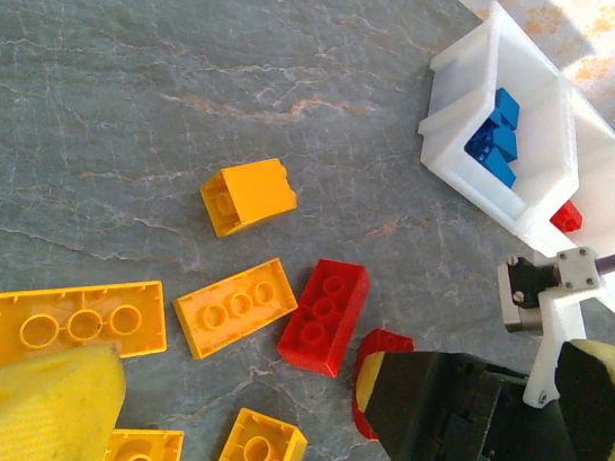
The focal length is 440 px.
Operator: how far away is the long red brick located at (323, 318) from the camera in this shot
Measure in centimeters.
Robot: Along the camera's viewing axis, the long red brick located at (323, 318) is 25.3 centimeters out.
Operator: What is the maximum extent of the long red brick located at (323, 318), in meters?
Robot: Taking its longest dimension, the long red brick located at (323, 318) measures about 0.067 meters.
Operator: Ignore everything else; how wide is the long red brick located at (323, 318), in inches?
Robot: Width-wise, the long red brick located at (323, 318) comes in at 1.4 inches.
